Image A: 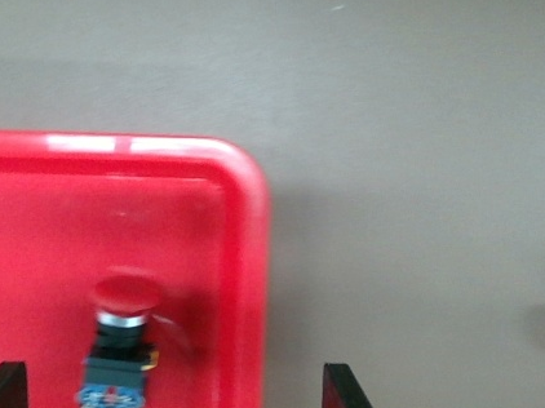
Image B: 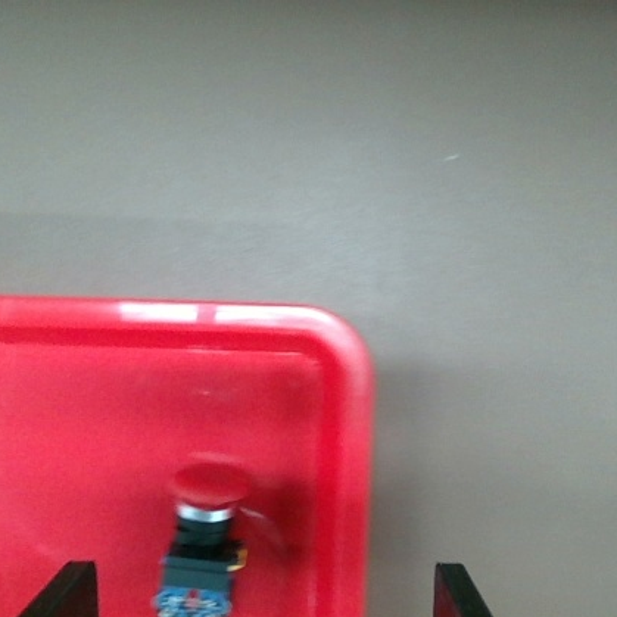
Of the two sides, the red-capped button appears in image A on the left.
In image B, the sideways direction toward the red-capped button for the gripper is left.
